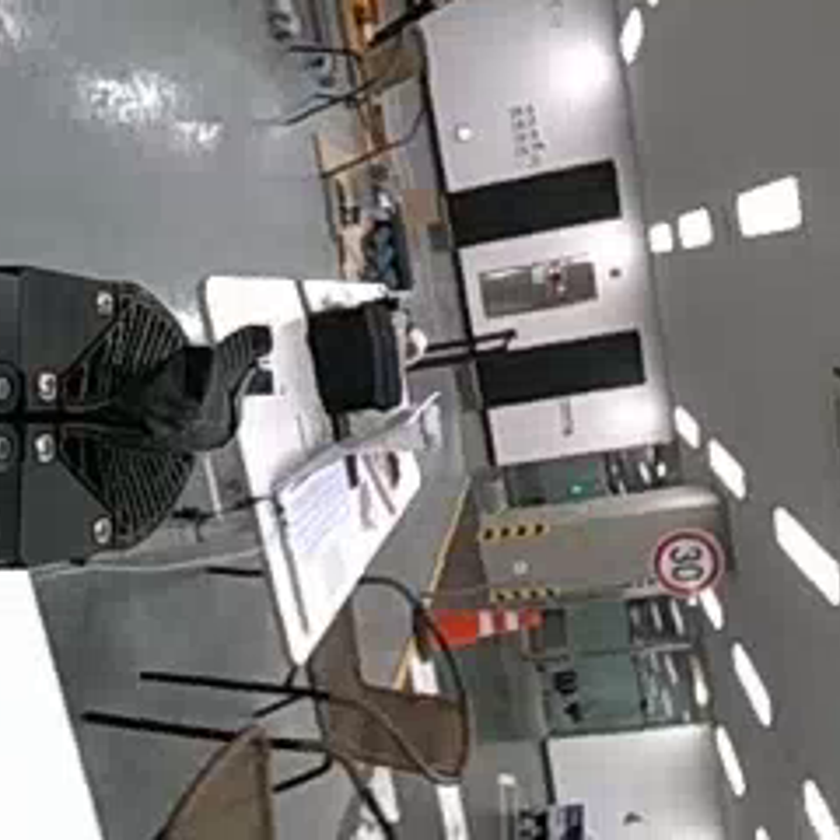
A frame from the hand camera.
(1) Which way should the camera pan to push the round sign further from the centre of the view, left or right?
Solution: left
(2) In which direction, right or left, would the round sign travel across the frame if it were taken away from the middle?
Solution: right
